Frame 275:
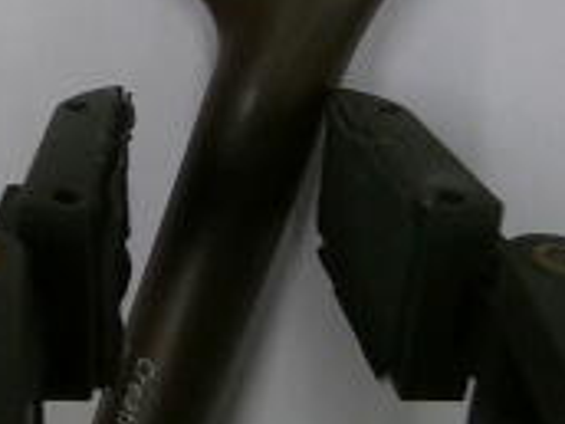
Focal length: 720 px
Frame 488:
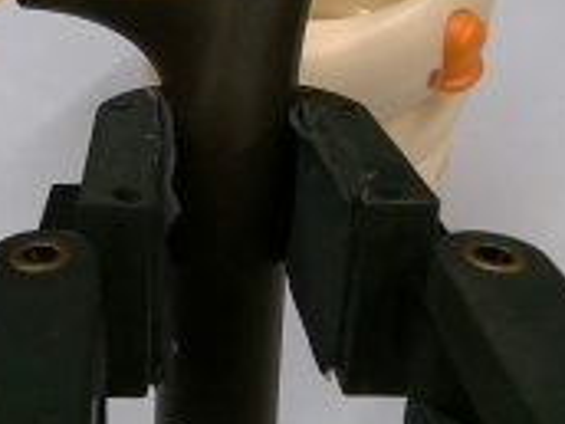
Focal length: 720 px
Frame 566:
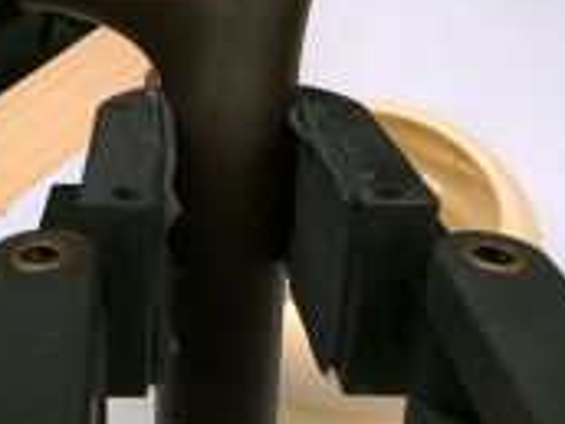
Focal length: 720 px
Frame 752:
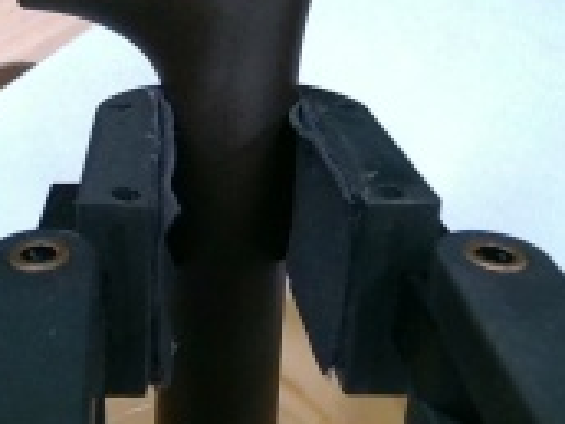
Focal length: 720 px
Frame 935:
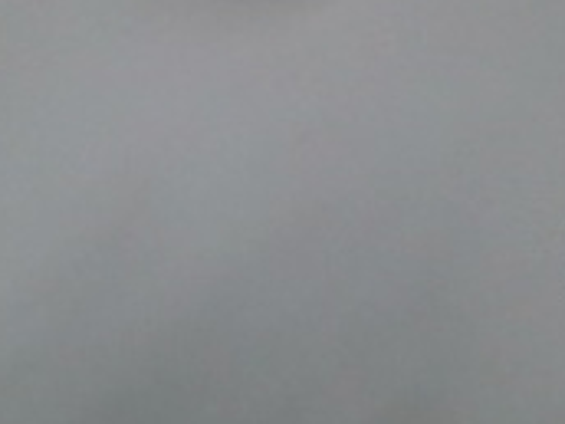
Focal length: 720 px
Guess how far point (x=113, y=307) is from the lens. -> 0.188 meters.
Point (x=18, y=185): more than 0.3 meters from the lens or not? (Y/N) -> N.
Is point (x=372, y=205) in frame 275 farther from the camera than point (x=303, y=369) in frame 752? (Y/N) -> N.
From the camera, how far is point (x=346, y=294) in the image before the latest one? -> 0.085 meters.
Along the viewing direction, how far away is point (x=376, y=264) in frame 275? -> 0.083 meters.
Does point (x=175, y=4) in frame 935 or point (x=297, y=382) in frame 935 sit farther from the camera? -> Point (x=175, y=4) in frame 935.
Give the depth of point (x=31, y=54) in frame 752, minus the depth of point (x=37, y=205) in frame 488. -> 0.084 meters.
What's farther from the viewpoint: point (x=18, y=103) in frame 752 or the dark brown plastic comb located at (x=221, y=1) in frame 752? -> Point (x=18, y=103) in frame 752.
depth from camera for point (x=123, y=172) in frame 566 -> 0.082 meters.
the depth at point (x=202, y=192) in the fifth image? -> 0.211 meters.
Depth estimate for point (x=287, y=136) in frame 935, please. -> 0.224 meters.
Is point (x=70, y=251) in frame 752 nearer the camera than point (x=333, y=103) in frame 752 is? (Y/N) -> Y.
